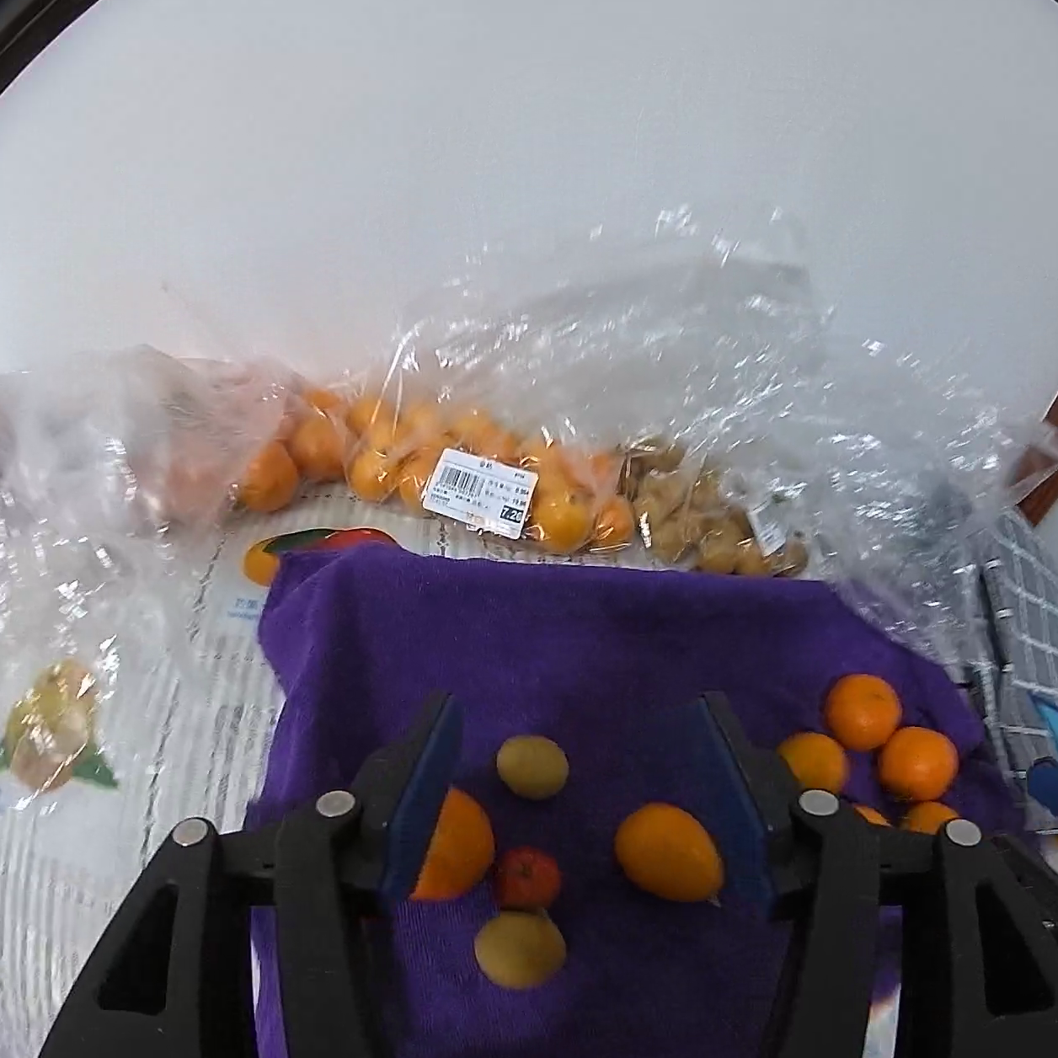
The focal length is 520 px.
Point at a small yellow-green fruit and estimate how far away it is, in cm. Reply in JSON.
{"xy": [533, 767], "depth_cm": 17.7}
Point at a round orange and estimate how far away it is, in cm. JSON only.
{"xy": [457, 846], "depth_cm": 14.1}
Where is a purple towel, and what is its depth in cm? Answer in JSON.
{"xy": [585, 627], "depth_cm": 24.0}
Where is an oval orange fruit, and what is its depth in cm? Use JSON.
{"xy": [670, 854], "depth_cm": 15.4}
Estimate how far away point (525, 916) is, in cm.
13.6
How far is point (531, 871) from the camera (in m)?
0.148
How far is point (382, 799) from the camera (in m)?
0.079
